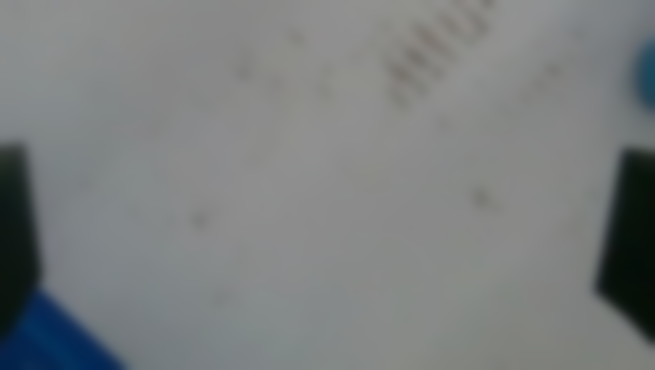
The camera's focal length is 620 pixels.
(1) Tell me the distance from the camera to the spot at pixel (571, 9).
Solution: The range from the camera to the spot at pixel (571, 9) is 32.0 centimeters.
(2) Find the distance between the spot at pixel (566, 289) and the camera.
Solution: From the look of it, the spot at pixel (566, 289) is 34.4 centimeters from the camera.
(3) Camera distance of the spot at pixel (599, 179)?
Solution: Looking through the camera, the spot at pixel (599, 179) is about 33.8 centimeters away.
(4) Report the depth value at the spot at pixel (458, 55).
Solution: From where the picture was taken, the spot at pixel (458, 55) is about 31.3 centimeters away.
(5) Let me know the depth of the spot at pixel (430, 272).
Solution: From the look of it, the spot at pixel (430, 272) is 32.9 centimeters from the camera.
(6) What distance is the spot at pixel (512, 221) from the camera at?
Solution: Seen from the camera, the spot at pixel (512, 221) lies at a depth of 33.3 centimeters.
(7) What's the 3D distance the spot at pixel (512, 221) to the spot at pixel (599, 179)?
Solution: distance from the spot at pixel (512, 221) to the spot at pixel (599, 179) is roughly 5.1 centimeters
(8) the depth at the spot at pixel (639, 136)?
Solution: The depth of the spot at pixel (639, 136) is 33.8 centimeters.
